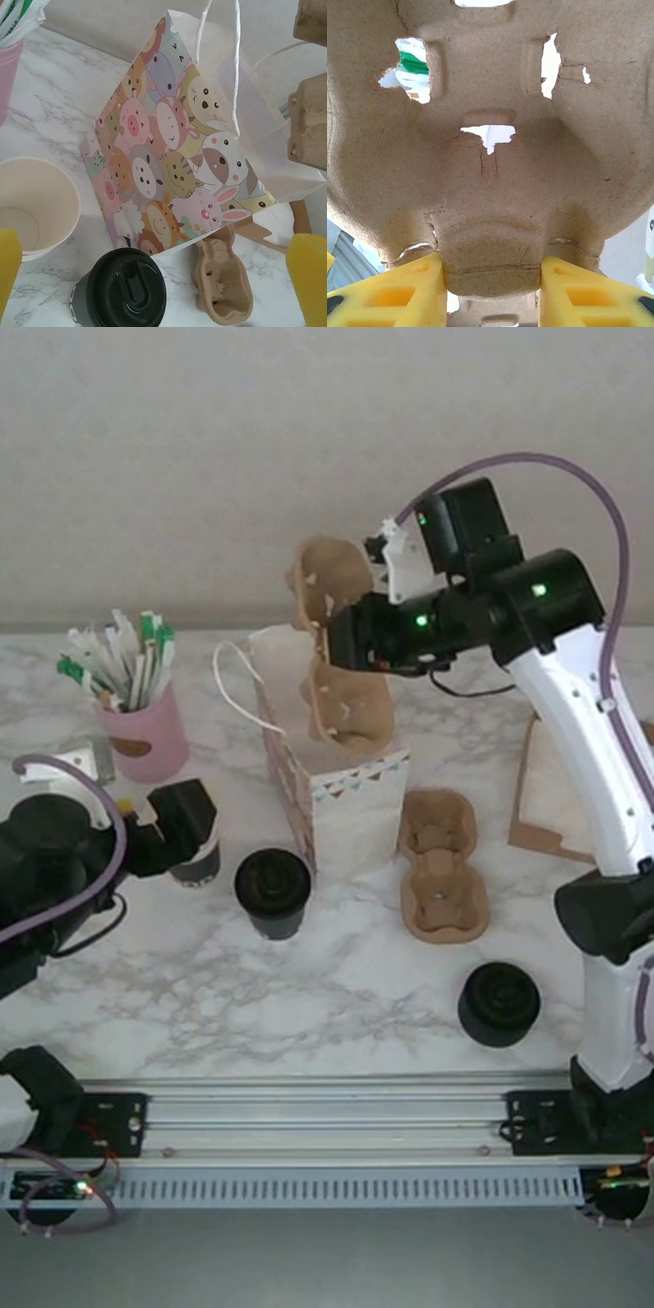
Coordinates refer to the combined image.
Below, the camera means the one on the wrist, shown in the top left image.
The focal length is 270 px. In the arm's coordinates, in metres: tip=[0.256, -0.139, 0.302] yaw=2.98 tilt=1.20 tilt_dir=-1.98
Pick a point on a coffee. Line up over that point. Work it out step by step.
Coffee: at (120, 289)
Where the gripper would land: (11, 312)
Error right in the picture ≈ 0.072 m
Error up in the picture ≈ 0.015 m
Picture right, in the arm's axes = (cos(yaw), sin(yaw)) = (cos(2.98), sin(2.98)) = (-0.987, 0.161)
Picture up, in the arm's axes = (-sin(yaw), cos(yaw)) = (-0.161, -0.987)
Move = error right × picture right + error up × picture up = 0.072 × (-0.987, 0.161) + 0.015 × (-0.161, -0.987) = (-0.073, -0.003) m
Target = tip + move = (0.256, -0.139) + (-0.073, -0.003) = (0.183, -0.142) m
Length of the move = √((-0.073)² + (-0.003)²) = 0.073 m
Lined up before moving (within 0.02 m)? 0.073 ≥ 0.02, so no
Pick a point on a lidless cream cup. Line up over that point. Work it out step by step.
Lidless cream cup: at (24, 208)
Where the gripper would land: (11, 312)
Error right in the picture ≈ -0.025 m, ignoring height (the point only appears right of the landing spot because of the viewpoint)
Error up in the picture ≈ 0.103 m
Picture right, in the arm's axes = (cos(yaw), sin(yaw)) = (cos(2.98), sin(2.98)) = (-0.987, 0.161)
Picture up, in the arm's axes = (-sin(yaw), cos(yaw)) = (-0.161, -0.987)
Move = error right × picture right + error up × picture up = -0.025 × (-0.987, 0.161) + 0.103 × (-0.161, -0.987) = (0.008, -0.106) m
Target = tip + move = (0.256, -0.139) + (0.008, -0.106) = (0.264, -0.245) m
Length of the move = √(0.008² + (-0.106)²) = 0.106 m
Lined up before moving (within 0.02 m)? 0.106 ≥ 0.02, so no
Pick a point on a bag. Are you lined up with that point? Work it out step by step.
Bag: at (193, 156)
Where the gripper would land: (11, 312)
Error right in the picture ≈ 0.091 m
Error up in the picture ≈ 0.121 m
Picture right, in the arm's axes = (cos(yaw), sin(yaw)) = (cos(2.98), sin(2.98)) = (-0.987, 0.161)
Picture up, in the arm's axes = (-sin(yaw), cos(yaw)) = (-0.161, -0.987)
Move = error right × picture right + error up × picture up = 0.091 × (-0.987, 0.161) + 0.121 × (-0.161, -0.987) = (-0.109, -0.105) m
Target = tip + move = (0.256, -0.139) + (-0.109, -0.105) = (0.147, -0.244) m
Length of the move = √((-0.109)² + (-0.105)²) = 0.151 m
Lined up (within 0.02 m)? 0.151 ≥ 0.02, so no
